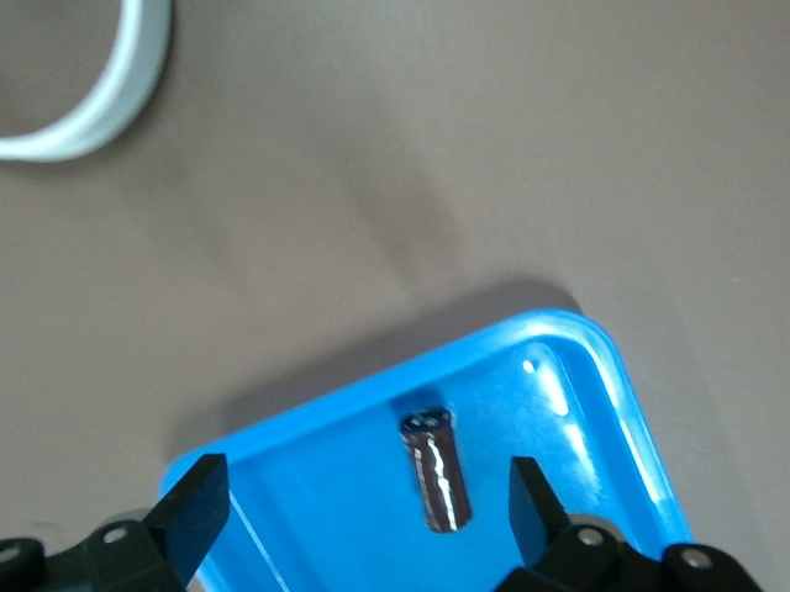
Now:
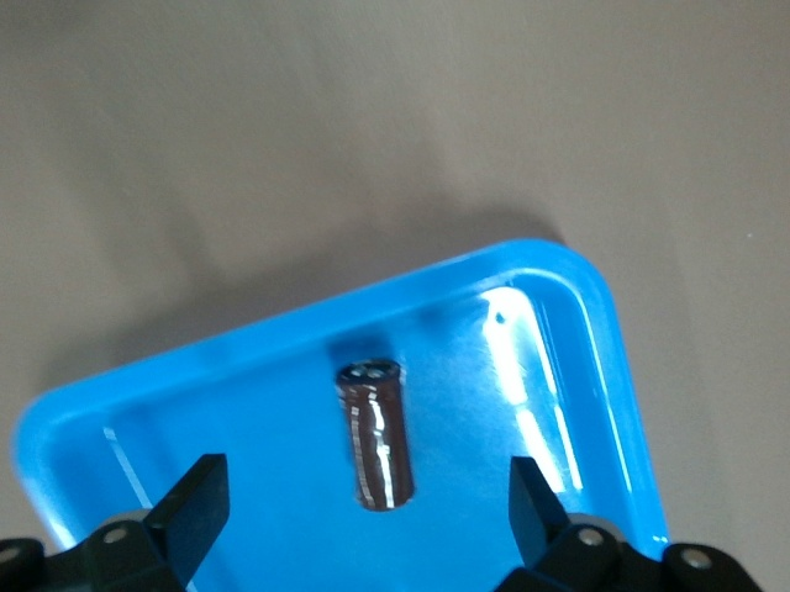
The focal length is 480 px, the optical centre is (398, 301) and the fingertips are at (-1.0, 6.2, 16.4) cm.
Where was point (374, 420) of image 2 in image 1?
[434, 459]
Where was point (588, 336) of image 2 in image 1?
[600, 376]
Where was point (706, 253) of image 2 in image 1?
[699, 297]
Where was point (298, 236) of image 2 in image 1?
[359, 318]
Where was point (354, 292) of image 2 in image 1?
[410, 364]
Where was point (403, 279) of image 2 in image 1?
[447, 351]
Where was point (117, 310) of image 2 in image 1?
[224, 385]
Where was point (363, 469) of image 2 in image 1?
[428, 499]
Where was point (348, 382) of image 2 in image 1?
[410, 431]
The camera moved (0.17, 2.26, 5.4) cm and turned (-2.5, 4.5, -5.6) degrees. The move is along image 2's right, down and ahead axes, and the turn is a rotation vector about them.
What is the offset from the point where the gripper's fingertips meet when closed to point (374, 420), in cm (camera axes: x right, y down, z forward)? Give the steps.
In image 1: (434, 459)
Lens distortion: small
Corrected for the turn = (434, 459) rotated by (2.5, -4.5, 5.6) degrees = (382, 437)
Disparity in y = 437 − 420 = 17 px
Pixels from centre = 437 − 301 = 136 px
Depth = (focal length × move down − pixels from centre × move ahead) ÷ disparity = (480 × 2.26 − 136 × 5.4) ÷ 17 = (1084.8 − 734.4) ÷ 17 = 350.4 ÷ 17 = 20.6 cm
Right of the camera = (x − centre x) × depth ÷ focal length = (374 − 398) × 20.6 ÷ 480 = -1.0 cm
Down from the camera = (y − centre y) × depth ÷ focal length = (420 − 301) × 20.6 ÷ 480 = 5.1 cm
Offset = (right, down, depth) − fingertips = (-1.0, 5.1, 20.6) − (-1.0, 6.2, 16.4) = (0.0, -1.1, 4.2) cm
Is that point where the fingertips would close? no
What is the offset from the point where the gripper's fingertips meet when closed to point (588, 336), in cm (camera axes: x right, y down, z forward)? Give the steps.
In image 1: (600, 376)
Lens distortion: small
Corrected for the turn = (600, 376) rotated by (2.5, -4.5, 5.6) degrees = (549, 370)
Disparity in x = 549 − 588 = -39 px
Pixels from centre = 549 − 398 = 151 px
Depth = (focal length × move right − pixels from centre × move ahead) ÷ disparity = (480 × 0.17 − 151 × 5.4) ÷ (-39) = (81.6 − 815.4) ÷ (-39) = -733.8 ÷ (-39) = 18.8 cm
Right of the camera = (x − centre x) × depth ÷ focal length = (588 − 398) × 18.8 ÷ 480 = 7.4 cm
Down from the camera = (y − centre y) × depth ÷ focal length = (336 − 301) × 18.8 ÷ 480 = 1.4 cm
Offset = (right, down, depth) − fingertips = (7.4, 1.4, 18.8) − (-1.0, 6.2, 16.4) = (8.4, -4.8, 2.4) cm
Is that point where the fingertips would close? no
